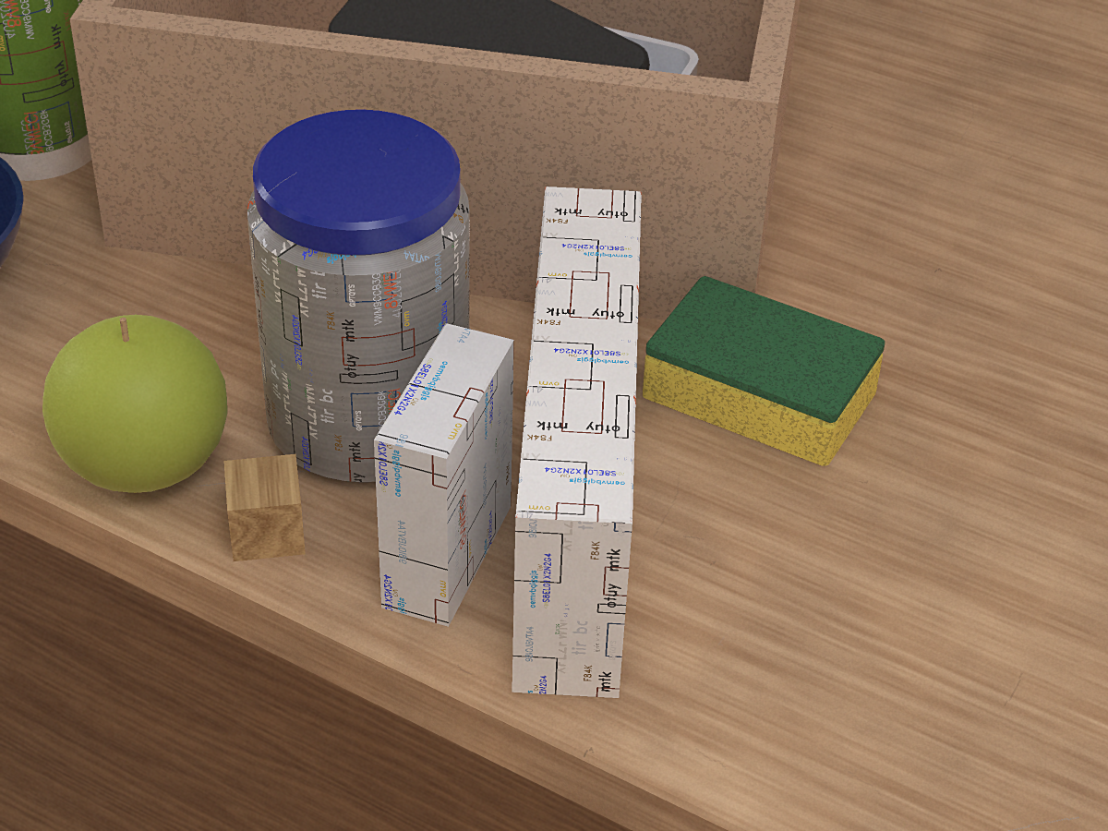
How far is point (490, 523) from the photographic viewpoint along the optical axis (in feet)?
2.500

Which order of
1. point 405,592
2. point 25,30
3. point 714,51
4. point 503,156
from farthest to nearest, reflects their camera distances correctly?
1. point 714,51
2. point 25,30
3. point 503,156
4. point 405,592

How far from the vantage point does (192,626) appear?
1541mm

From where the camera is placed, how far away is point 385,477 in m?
0.697

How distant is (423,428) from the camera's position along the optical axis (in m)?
0.690

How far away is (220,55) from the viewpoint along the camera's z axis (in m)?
0.826

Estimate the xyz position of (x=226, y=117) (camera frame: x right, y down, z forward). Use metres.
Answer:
(-0.142, -0.129, 0.847)

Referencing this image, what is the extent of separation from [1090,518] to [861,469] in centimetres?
9.4

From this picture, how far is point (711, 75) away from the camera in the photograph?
3.306ft

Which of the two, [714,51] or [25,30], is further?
[714,51]

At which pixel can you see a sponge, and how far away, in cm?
[763,369], 80.8 cm

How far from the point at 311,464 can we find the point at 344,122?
0.453 feet

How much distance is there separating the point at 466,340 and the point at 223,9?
34.7 centimetres

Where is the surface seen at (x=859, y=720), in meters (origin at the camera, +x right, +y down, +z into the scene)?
(0.111, 0.111, 0.711)

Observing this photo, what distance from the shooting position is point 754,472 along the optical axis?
807 mm

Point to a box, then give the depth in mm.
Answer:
[444,473], 685 mm

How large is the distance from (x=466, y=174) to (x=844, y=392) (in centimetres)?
18.8

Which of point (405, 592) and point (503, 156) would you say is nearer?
point (405, 592)

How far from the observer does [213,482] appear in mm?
794
